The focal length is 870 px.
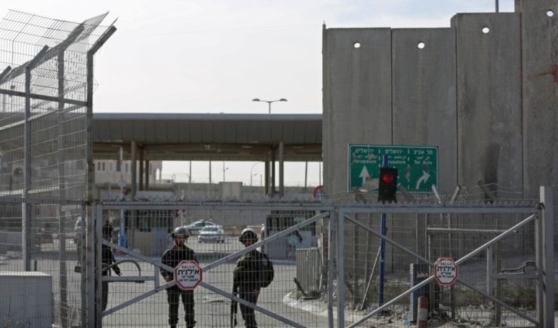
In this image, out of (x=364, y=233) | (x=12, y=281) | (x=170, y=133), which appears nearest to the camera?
(x=12, y=281)

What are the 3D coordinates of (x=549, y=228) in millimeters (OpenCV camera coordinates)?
(3824, 912, 12372)

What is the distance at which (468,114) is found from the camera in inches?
843

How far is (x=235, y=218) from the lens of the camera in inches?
463

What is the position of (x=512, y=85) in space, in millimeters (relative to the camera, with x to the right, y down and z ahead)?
(5686, -1918, 21398)

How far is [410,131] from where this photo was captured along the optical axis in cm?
2138

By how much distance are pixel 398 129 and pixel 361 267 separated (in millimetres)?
4206

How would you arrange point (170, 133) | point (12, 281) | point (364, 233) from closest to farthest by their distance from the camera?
point (12, 281) < point (364, 233) < point (170, 133)

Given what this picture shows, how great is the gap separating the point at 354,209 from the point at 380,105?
10.1 m

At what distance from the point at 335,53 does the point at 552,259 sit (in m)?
10.3

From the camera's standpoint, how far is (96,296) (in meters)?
11.2

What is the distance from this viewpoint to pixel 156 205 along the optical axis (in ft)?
36.2

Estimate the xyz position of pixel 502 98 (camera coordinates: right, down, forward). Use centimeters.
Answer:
(544, -159, 2136)

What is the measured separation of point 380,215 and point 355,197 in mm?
3019

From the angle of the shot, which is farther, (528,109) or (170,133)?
(170,133)

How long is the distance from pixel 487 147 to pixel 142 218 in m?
12.1

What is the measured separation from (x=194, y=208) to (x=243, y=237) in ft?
3.36

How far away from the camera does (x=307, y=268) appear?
1803cm

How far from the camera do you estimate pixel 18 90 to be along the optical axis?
1103cm

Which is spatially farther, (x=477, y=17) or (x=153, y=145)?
(x=153, y=145)

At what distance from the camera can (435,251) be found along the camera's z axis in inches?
679

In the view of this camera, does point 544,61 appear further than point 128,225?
Yes

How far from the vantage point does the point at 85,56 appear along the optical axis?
438 inches
